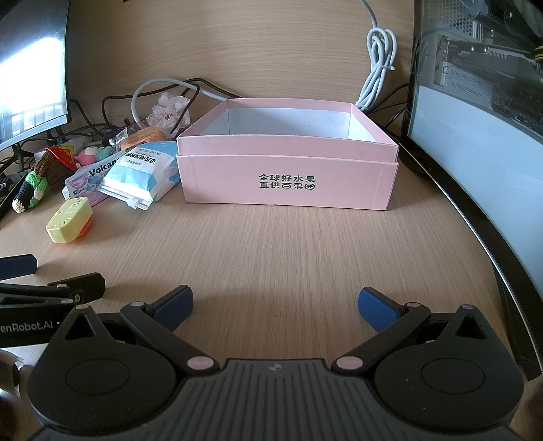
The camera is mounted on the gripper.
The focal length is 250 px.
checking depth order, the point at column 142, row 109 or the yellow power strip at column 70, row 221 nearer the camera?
It's the yellow power strip at column 70, row 221.
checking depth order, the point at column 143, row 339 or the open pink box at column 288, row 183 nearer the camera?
It's the point at column 143, row 339.
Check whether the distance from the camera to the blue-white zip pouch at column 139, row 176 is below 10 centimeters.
no
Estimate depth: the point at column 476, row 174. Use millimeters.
Close to 182 millimeters.
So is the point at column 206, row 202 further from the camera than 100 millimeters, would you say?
yes
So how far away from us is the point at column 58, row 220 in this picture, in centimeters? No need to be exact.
Looks like 18 centimeters.
